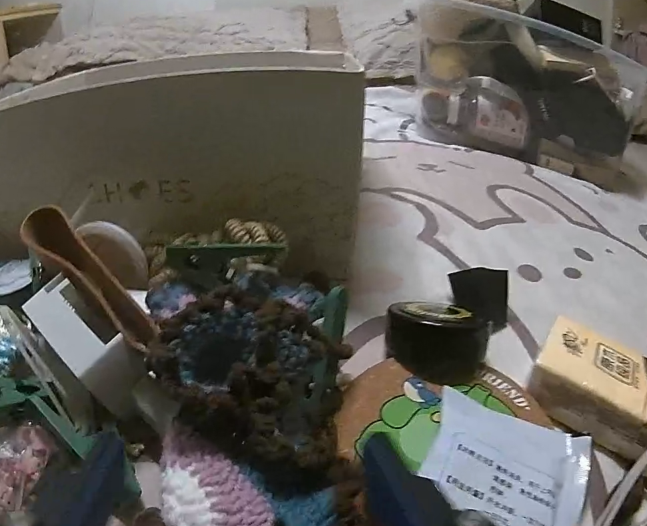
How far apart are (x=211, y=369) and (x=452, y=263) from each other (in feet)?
0.640

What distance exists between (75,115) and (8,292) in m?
0.101

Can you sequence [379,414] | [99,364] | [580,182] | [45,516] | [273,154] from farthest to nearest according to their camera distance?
[580,182], [273,154], [379,414], [99,364], [45,516]

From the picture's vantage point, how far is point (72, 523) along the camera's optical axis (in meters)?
0.055

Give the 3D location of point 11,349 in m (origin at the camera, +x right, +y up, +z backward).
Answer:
(-0.127, -0.032, -0.131)

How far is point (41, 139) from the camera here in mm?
188

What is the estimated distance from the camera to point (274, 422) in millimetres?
100

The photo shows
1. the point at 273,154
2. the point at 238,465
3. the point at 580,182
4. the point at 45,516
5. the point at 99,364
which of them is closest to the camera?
the point at 45,516

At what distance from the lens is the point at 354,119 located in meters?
0.188

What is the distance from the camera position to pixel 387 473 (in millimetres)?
85

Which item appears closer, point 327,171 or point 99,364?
point 99,364

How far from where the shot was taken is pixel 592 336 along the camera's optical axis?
16.8 centimetres

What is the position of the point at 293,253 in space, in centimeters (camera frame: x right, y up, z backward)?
(-1.7, 0.5, -22.7)

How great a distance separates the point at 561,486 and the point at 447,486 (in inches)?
1.85

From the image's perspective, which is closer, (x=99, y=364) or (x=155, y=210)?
(x=99, y=364)

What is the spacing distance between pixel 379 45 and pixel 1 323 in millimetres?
926

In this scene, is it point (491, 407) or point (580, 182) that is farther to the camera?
point (580, 182)

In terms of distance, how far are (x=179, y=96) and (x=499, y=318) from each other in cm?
19.9

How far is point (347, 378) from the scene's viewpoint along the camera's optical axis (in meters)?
0.167

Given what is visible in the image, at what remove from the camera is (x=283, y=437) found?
0.323ft

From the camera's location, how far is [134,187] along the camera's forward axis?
206 millimetres

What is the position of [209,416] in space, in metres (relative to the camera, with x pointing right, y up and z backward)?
(-0.030, -0.040, -0.100)

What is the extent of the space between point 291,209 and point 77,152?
124 mm
